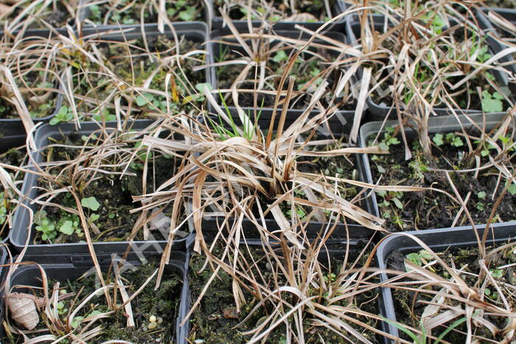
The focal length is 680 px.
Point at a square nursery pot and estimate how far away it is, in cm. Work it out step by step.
Location: (312, 225)
Edge pixels: (202, 225), (370, 172)
Span in pixels = sqrt((370 - 202)^2 + (225 - 172)^2) = 176 px
Physical span: about 9.0 cm
Distance = focal length * physical span / span in pixels = 680 * 9.0 / 176 = 34.8 cm
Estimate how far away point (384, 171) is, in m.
0.373
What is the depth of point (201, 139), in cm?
34.3
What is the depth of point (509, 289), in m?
0.325
